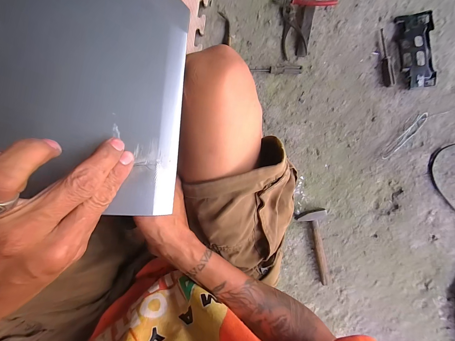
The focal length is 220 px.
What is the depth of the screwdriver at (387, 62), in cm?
61.3
